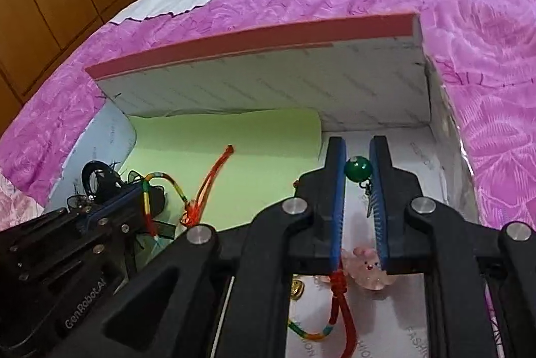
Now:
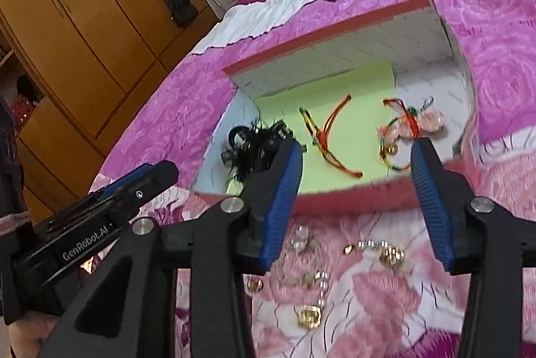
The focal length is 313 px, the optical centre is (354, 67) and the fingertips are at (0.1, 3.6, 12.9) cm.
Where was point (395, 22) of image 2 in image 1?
[340, 50]
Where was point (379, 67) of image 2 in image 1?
[303, 115]
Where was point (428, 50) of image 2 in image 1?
[389, 105]
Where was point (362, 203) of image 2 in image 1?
out of view
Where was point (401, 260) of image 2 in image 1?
out of view
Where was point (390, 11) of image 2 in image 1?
[336, 29]
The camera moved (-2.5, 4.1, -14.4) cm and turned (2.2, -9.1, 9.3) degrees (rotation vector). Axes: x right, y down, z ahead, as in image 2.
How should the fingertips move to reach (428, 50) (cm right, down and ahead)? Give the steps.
In image 1: (389, 105)
Lens distortion: small
Without the rotation = (389, 105) rotated by (-2.2, 9.1, -9.3) degrees = (448, 108)
Disparity in y = 108 − 50 = 58 px
Pixels from centre = 108 − 67 = 41 px
Depth = (focal length × move down − pixels from centre × move ahead) ÷ disparity = (313 × 4.1 − 41 × (-14.4)) ÷ 58 = (1283.3 − (-590.4)) ÷ 58 = 1873.7 ÷ 58 = 32.3 cm
Right of the camera ≈ 7.8 cm
Down from the camera ≈ -1.8 cm
From the fingertips = (right, down, depth) − fingertips = (7.8, -1.8, 32.3) − (0.1, 3.6, 12.9) = (7.7, -5.4, 19.4) cm
Is that point where the fingertips would close? no
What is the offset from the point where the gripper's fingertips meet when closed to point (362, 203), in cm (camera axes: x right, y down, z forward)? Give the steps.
In image 1: out of view, so can't triangulate
Depth by eye ≈ 21.0 cm
Right of the camera ≈ 0.6 cm
Down from the camera ≈ 9.8 cm
From the fingertips = (right, down, depth) − fingertips = (0.6, 9.8, 21.0) − (0.1, 3.6, 12.9) = (0.5, 6.2, 8.1) cm
Is that point where the fingertips would close? no
